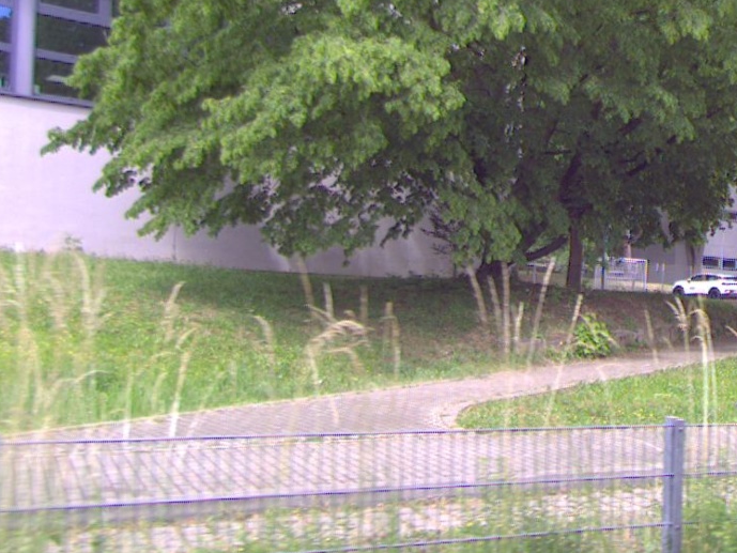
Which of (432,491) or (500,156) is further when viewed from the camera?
(500,156)

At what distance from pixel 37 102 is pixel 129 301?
10074 millimetres

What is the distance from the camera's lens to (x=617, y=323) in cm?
1659

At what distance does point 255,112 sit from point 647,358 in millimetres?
5916

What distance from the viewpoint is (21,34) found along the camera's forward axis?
76.5ft

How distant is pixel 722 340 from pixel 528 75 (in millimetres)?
5437

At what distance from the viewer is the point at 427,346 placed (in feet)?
49.0

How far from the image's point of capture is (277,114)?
13380 millimetres

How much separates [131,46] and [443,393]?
7645 millimetres

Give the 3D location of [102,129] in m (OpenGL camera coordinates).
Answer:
(-4.53, 2.48, -20.28)

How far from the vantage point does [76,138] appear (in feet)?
67.7

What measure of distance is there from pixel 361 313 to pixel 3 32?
11059 mm

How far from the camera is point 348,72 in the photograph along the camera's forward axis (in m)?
12.0

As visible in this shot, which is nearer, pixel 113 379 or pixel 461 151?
pixel 113 379

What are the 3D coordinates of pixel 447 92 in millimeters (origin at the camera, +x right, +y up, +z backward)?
(982, 2145, -12960)

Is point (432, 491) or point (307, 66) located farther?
point (307, 66)

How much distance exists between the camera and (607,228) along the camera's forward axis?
17357 mm

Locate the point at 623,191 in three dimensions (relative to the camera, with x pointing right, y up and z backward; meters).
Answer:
(5.67, 1.84, -23.05)

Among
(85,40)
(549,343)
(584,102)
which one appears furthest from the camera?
(85,40)

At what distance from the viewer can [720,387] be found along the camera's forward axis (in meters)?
12.5

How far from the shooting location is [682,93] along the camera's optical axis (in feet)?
51.6

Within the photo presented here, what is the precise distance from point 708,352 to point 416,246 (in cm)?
1355

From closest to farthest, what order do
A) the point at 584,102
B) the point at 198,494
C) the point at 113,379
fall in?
the point at 198,494, the point at 113,379, the point at 584,102
